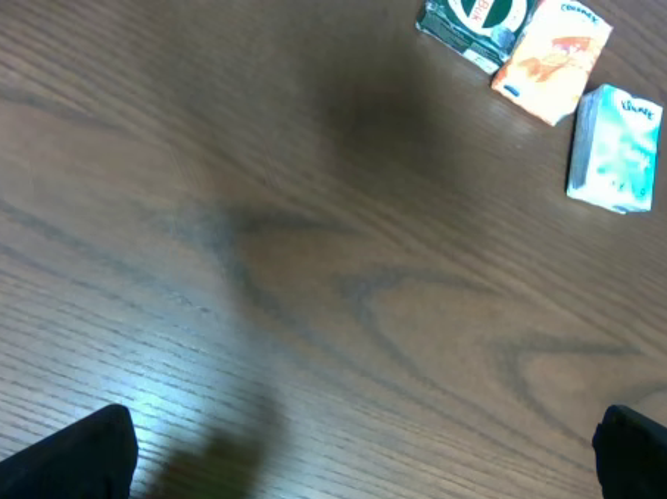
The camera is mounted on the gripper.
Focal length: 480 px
Which side of the photo, top or bottom, should a crop start from so that the green packet @ (477, 27) disappears before the snack packet @ (611, 177)?
A: top B: bottom
A
If the robot shifts sideways to the camera's left, does it go away from or toward the green packet @ (477, 27)?
A: away from B: toward
A
Pushing a blind up over this picture from the bottom, which disappears first: the green packet @ (477, 27) or the snack packet @ (611, 177)?
A: the green packet B: the snack packet
B
After rotating this photo by 360 degrees, is the snack packet @ (611, 177) to the left or right of the green packet @ (477, 27)?
A: left B: right
B
Nudging the snack bag @ (542, 75) so it sits nearer the image's vertical centre line means moving it which way, right or left?
A: left B: right
A
